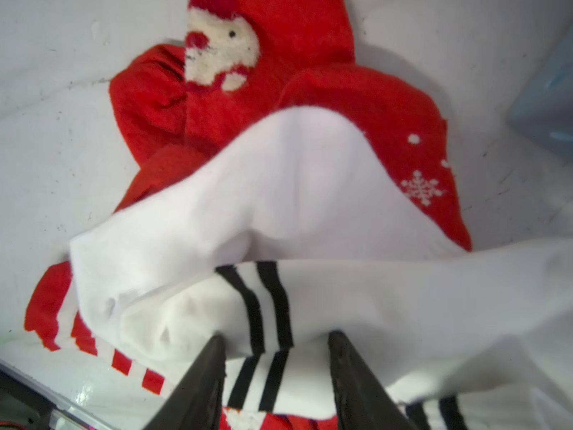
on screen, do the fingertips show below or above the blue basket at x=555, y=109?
In the picture, the fingertips are below the blue basket at x=555, y=109.
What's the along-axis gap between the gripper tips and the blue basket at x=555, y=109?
Around 36 millimeters forward.
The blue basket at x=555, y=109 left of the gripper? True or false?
False.
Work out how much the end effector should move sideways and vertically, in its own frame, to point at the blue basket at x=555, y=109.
Move 105 millimeters right and 79 millimeters up.
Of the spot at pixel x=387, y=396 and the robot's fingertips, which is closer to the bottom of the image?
The spot at pixel x=387, y=396 is closer to the bottom edge than the robot's fingertips.
